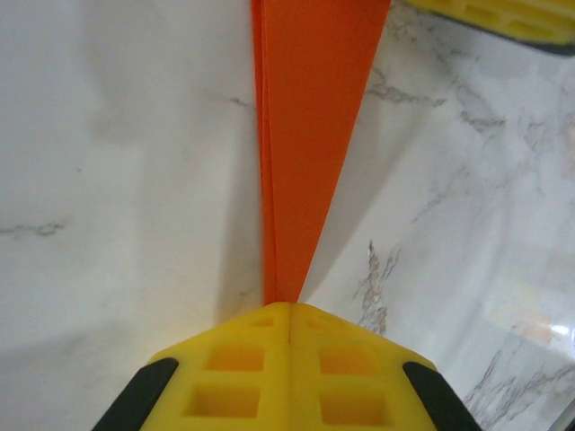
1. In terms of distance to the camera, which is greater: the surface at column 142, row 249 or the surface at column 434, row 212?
The surface at column 434, row 212
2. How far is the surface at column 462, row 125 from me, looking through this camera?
Roughly 121 millimeters
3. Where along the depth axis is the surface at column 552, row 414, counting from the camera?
Roughly 229 millimeters
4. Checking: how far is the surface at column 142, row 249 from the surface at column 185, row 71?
Roughly 37 millimeters
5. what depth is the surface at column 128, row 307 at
Roughly 72 millimeters
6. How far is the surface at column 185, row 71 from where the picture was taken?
Roughly 70 millimeters
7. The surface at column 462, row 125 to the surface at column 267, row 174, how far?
Roughly 79 millimeters
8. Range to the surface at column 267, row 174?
Roughly 83 millimeters
